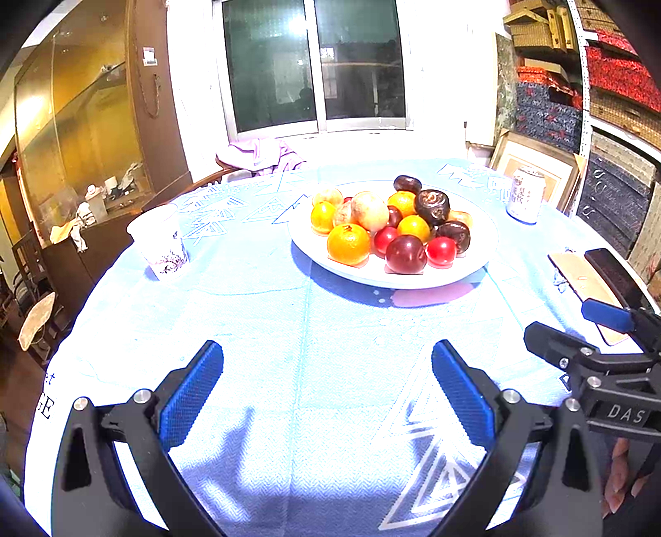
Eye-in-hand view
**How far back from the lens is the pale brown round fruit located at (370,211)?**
Depth: 245 mm.

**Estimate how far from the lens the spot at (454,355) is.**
Looks like 91 mm.

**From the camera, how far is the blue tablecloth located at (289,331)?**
215 mm or so.

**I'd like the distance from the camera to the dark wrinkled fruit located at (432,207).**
I'd say 262 mm.

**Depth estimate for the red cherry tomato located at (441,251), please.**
Somewhere near 242 mm.

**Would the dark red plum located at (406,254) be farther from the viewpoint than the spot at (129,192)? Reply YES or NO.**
NO

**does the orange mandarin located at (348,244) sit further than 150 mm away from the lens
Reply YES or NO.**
YES

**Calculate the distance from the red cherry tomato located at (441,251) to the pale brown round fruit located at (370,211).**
They're about 84 mm apart.

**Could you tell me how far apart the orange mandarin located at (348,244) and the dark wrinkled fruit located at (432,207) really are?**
Estimated: 109 mm.

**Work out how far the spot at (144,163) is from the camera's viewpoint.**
The depth is 851 mm.

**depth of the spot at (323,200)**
The spot at (323,200) sits about 327 mm away.

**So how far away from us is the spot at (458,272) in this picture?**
Estimated at 200 mm.

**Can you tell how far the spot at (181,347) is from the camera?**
I'd say 204 mm.

